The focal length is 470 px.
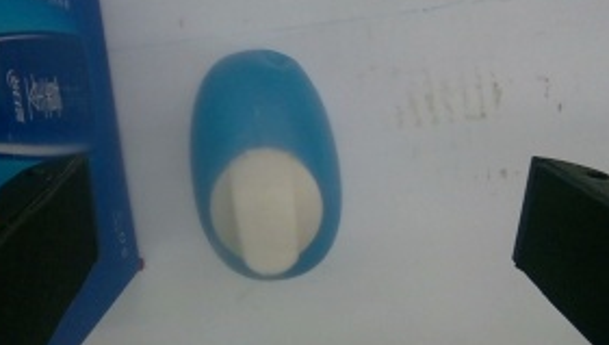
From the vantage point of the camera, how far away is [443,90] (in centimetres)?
32.2

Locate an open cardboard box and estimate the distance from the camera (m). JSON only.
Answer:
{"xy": [42, 85], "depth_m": 0.200}

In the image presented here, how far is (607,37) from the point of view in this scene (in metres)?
0.330

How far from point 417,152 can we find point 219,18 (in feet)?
0.526

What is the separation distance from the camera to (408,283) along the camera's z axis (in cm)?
34.7

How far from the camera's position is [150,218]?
1.058ft

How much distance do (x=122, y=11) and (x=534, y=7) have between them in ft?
0.897

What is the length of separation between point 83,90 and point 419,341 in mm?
286

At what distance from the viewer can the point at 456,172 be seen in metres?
0.333

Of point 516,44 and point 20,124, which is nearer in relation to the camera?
point 20,124

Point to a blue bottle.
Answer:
[265,113]

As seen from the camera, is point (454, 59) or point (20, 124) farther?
point (454, 59)

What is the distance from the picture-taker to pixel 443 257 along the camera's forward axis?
1.135 ft

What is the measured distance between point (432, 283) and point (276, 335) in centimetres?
11.7

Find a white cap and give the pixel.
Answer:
(265, 207)

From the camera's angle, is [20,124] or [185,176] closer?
[20,124]

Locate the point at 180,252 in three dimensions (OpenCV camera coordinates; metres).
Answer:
(-0.088, 0.056, 0.329)

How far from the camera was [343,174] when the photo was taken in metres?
0.326

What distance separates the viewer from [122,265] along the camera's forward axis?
0.296m

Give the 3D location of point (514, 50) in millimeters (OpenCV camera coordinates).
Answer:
(139, -81, 323)
